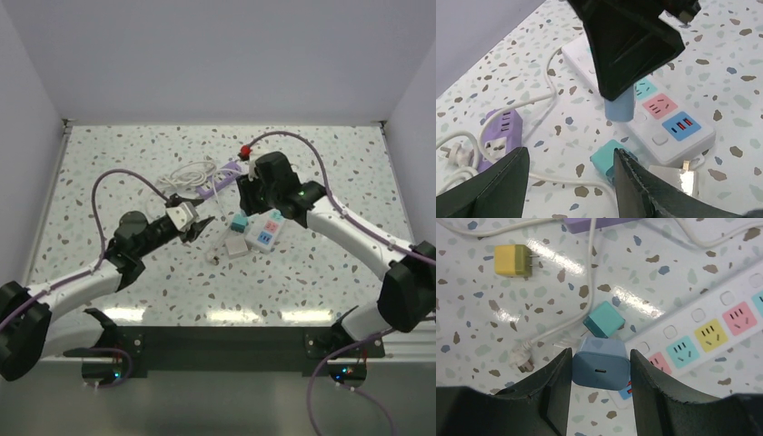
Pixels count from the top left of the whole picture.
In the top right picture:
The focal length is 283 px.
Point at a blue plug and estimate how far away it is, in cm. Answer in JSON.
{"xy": [619, 109], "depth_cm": 25.0}
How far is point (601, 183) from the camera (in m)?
0.344
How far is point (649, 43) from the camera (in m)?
0.186
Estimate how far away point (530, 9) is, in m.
0.715
